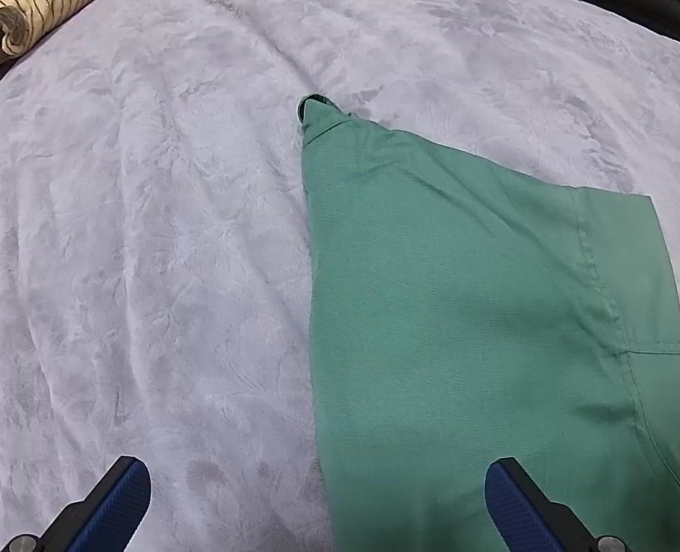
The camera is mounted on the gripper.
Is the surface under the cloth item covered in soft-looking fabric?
Yes, it is
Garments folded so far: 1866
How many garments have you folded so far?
1866 garments
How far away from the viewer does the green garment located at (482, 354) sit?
Approx. 20 centimeters
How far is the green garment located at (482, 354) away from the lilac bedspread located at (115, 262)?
Approx. 28 centimeters
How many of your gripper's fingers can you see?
Two
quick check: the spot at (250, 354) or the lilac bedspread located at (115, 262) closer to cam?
The spot at (250, 354)
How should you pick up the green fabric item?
Pinch an edge and lift gently
